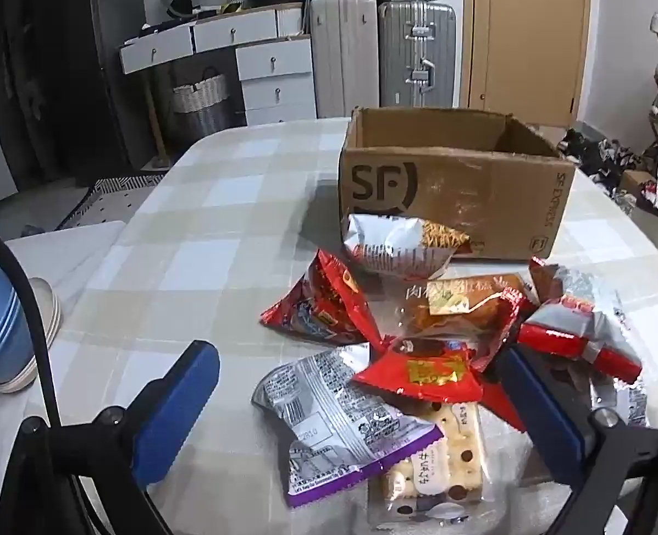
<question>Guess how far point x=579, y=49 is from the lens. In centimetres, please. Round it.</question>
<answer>169 centimetres</answer>
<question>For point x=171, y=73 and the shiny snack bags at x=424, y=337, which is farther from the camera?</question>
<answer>point x=171, y=73</answer>
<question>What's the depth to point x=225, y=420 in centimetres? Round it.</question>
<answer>21 centimetres</answer>
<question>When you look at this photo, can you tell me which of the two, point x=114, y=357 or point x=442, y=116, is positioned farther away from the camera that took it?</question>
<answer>point x=442, y=116</answer>
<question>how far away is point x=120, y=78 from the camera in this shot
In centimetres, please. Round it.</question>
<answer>150 centimetres</answer>
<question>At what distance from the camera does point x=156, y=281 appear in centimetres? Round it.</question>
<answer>30 centimetres</answer>
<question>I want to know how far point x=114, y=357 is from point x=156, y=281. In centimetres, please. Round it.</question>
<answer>9 centimetres</answer>
